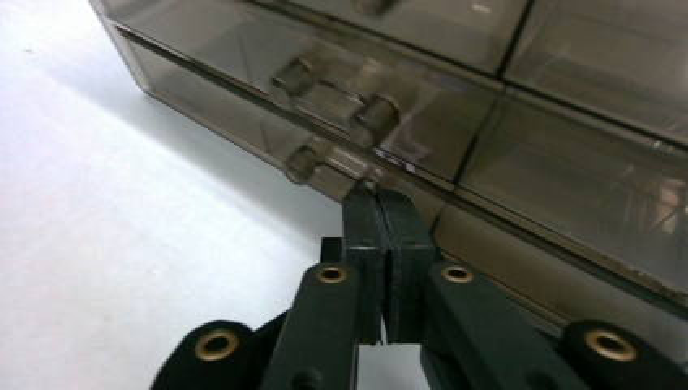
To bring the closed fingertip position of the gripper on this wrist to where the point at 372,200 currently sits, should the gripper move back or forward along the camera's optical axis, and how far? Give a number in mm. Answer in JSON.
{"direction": "back", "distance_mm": 18}

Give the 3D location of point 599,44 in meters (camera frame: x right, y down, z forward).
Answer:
(0.040, -0.023, 0.054)

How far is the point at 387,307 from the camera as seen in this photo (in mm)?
75

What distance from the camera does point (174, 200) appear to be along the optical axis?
0.454 ft

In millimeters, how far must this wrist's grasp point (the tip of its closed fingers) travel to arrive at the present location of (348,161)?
19

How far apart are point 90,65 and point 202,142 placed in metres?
0.093

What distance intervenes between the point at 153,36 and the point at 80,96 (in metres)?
0.074

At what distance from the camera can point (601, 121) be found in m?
0.062

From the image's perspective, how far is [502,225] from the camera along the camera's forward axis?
0.312 ft

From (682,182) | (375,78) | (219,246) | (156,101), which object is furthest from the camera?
(156,101)

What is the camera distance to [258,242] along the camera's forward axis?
128mm

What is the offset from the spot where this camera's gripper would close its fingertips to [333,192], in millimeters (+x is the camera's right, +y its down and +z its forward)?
(-13, -7, 21)

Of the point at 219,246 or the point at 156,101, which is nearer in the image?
the point at 219,246

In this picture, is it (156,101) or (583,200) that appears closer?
(583,200)

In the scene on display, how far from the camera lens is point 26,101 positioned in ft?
0.564

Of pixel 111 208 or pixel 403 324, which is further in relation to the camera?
pixel 111 208

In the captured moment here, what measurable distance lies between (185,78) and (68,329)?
0.314ft

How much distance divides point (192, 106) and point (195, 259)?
69 millimetres

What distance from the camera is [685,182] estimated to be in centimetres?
6.2

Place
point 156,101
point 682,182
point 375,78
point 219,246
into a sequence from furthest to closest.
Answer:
point 156,101
point 219,246
point 375,78
point 682,182

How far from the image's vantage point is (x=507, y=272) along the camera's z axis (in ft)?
0.356

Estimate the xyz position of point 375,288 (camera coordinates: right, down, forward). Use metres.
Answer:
(0.007, 0.020, 0.074)

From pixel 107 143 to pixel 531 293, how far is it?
17.8cm

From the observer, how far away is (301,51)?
9.2 centimetres

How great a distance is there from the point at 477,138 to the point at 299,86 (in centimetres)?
4.6

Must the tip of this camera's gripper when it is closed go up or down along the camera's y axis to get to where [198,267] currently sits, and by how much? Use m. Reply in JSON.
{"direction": "down", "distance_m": 0.019}

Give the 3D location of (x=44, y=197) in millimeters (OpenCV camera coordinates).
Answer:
(-119, 1, 140)
